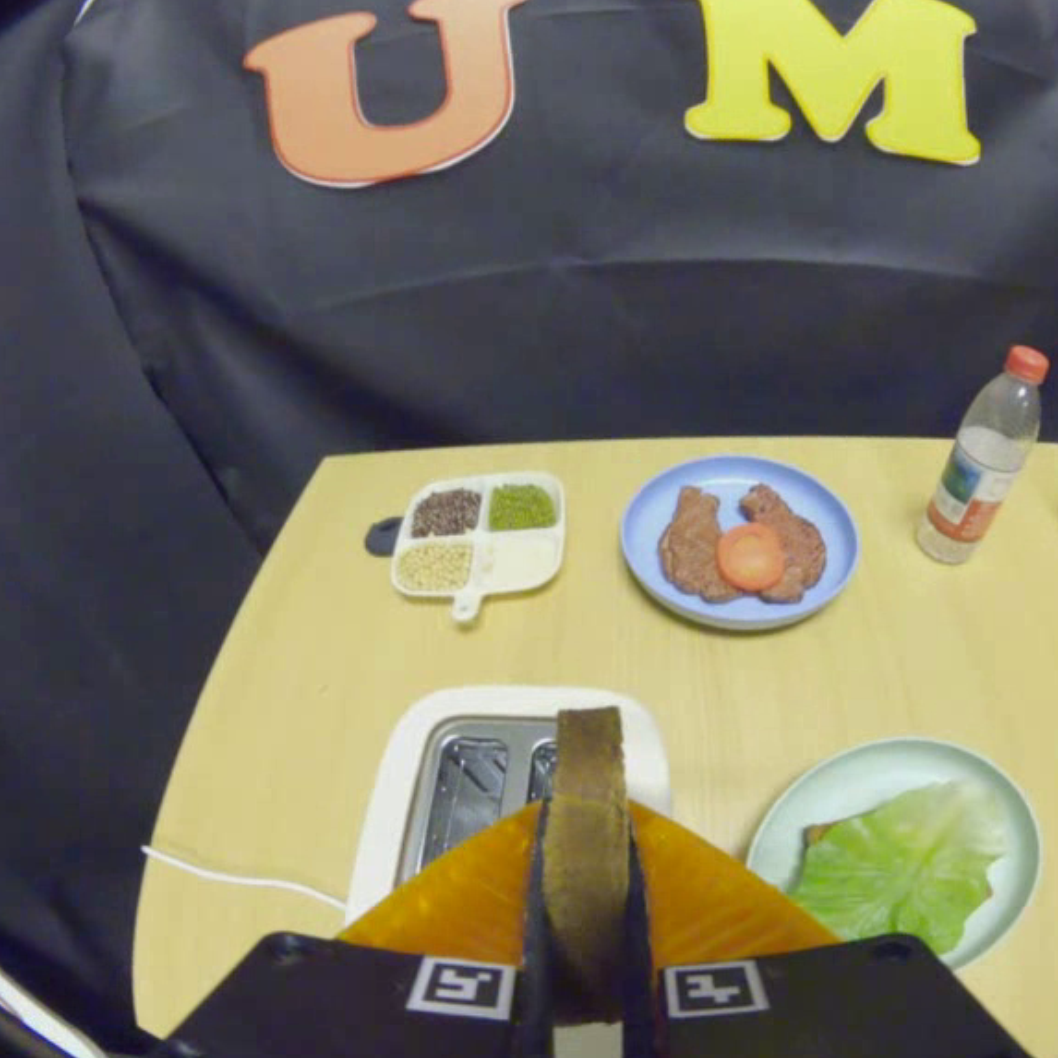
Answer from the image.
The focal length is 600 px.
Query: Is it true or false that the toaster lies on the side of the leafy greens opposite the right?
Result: True
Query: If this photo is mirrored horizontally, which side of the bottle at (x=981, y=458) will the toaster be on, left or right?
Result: Right
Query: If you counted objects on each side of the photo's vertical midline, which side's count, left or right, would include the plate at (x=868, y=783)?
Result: Right
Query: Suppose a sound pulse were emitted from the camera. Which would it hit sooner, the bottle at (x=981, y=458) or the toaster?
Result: The toaster
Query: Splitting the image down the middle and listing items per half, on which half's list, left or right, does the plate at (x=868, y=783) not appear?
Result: Left
